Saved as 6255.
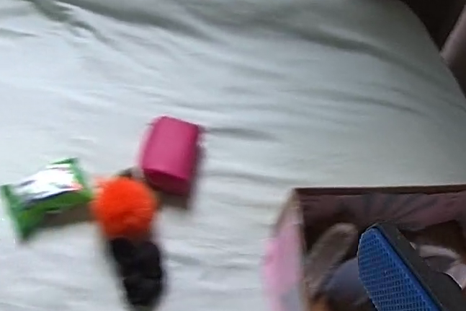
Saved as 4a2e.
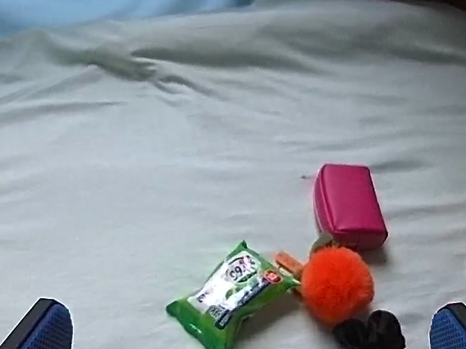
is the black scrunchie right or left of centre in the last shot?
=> right
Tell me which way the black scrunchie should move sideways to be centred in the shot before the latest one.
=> right
